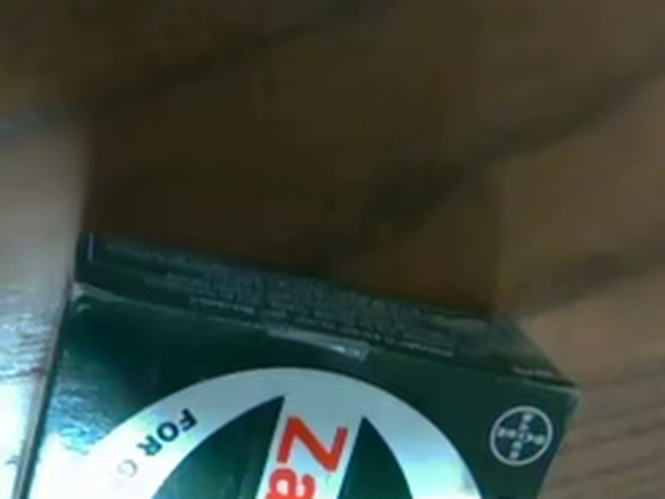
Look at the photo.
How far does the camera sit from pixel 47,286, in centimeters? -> Roughly 12.1 centimetres.
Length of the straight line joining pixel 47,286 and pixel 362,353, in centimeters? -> It's about 4.6 centimetres.
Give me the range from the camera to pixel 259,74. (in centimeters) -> That's 12.0 centimetres.
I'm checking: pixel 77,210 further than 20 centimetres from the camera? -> no
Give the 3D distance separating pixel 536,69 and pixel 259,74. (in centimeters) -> I'd say 3.8 centimetres.
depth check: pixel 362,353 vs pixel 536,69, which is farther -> Pixel 536,69, it's more distant.
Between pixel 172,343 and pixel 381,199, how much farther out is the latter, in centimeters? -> Pixel 381,199 sits 2.8 centimetres further back.
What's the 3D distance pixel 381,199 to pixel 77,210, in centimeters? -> Around 4.3 centimetres, point to point.
